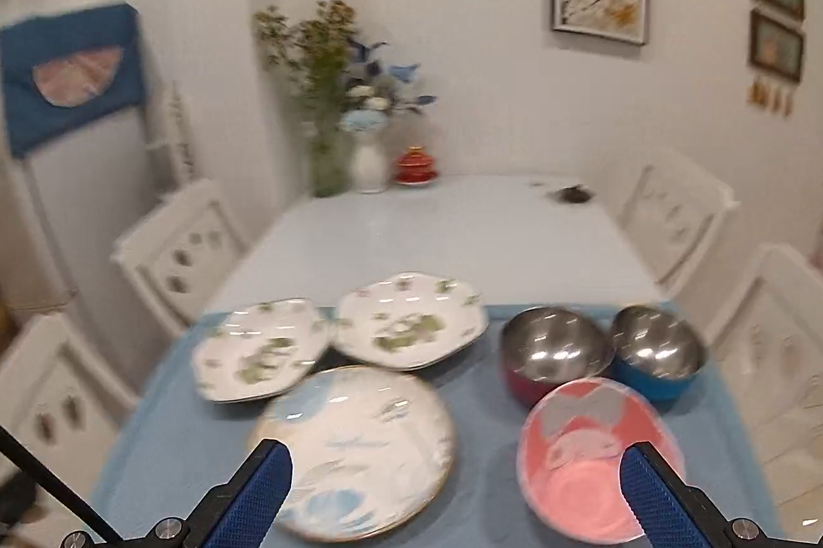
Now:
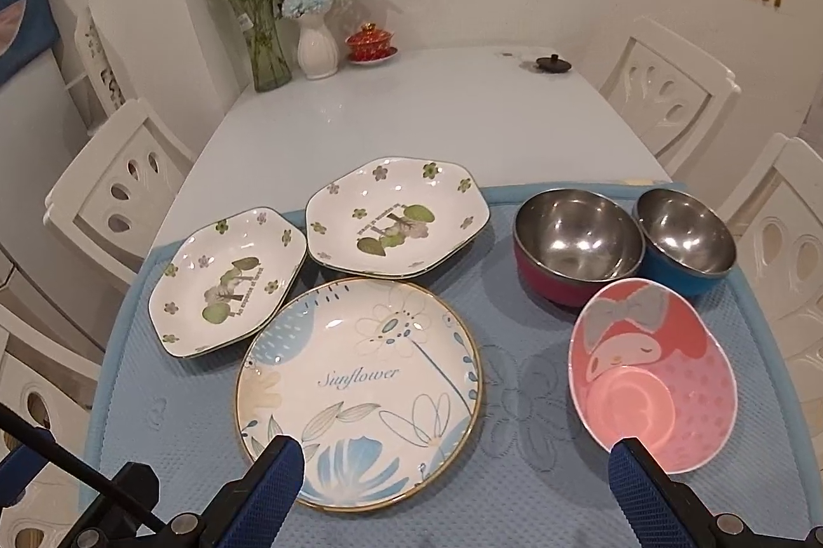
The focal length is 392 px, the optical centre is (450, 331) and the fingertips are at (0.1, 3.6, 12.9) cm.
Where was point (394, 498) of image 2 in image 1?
[364, 535]
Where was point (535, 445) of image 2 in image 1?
[492, 518]
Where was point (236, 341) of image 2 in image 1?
[262, 397]
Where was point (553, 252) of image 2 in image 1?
[534, 361]
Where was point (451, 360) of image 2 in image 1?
[432, 440]
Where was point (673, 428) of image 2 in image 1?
[625, 515]
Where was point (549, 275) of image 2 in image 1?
[526, 379]
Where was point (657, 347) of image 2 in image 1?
[614, 443]
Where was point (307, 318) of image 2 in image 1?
[323, 391]
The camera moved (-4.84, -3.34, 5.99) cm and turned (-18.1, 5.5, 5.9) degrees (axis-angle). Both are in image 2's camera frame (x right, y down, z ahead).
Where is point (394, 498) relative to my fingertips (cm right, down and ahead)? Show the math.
In image 1: (364, 535)
Lens distortion: too large to triangulate
Estimated depth ≈ 23.8 cm
Right of the camera ≈ -3.6 cm
Down from the camera ≈ 10.9 cm
Offset = (right, down, depth) − fingertips = (-3.6, 10.9, 23.8) − (0.1, 3.6, 12.9) = (-3.7, 7.3, 10.9) cm
Between the fingers? no
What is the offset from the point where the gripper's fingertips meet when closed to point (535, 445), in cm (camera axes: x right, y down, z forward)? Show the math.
In image 1: (492, 518)
Lens distortion: large, but it mostly cancels out here
Without the rotation = (492, 518) rotated by (18.1, -5.5, -5.9) degrees = (463, 378)
Disparity in x = 463 − 535 = -72 px
Pixels from centre = 463 − 450 = 13 px
Depth = (focal length × move right − pixels from centre × move ahead) / disparity = (392 × (-4.84) − 13 × 5.99) / (-72) = (-1897.28 − 77.87) / (-72) = -1975.15 / (-72) = 27.4 cm
Right of the camera ≈ 6.3 cm
Down from the camera ≈ 8.3 cm
Offset = (right, down, depth) − fingertips = (6.3, 8.3, 27.4) − (0.1, 3.6, 12.9) = (6.2, 4.7, 14.5) cm
Between the fingers? no
